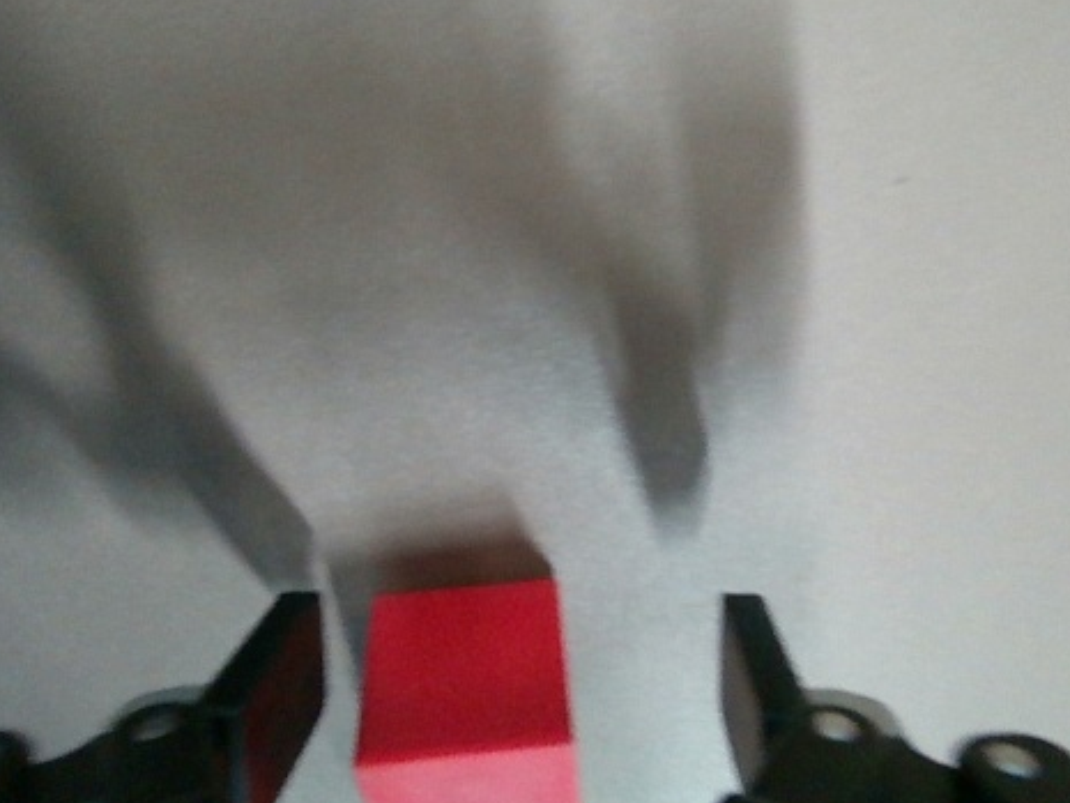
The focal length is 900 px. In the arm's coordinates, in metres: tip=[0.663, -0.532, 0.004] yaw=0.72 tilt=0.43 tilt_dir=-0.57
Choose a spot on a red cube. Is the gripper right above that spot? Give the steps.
Red cube: pixel (463, 721)
Spot straight below the gripper: (521, 669)
Error right in the image ≈ -0.010 m
Error up in the image ≈ 0.011 m (measured in the arm's xy plane; from this camera angle, the point appears below the landing spot)
Image right, in the arm's axes = (cos(yaw), sin(yaw)) = (cos(0.72), sin(0.72)) = (0.752, 0.659)
Image up, in the arm's axes = (-sin(yaw), cos(yaw)) = (-0.659, 0.752)
Move = error right × image right + error up × image up = -0.010 × (0.752, 0.659) + 0.011 × (-0.659, 0.752) = (-0.015, 0.002) m
New position = tip + move = (0.663, -0.532) + (-0.015, 0.002) = (0.648, -0.530) m
Distance to move = √((-0.015)² + 0.002²) = 0.015 m
Lined up (within 0.02 m)? 0.015 < 0.02, so yes
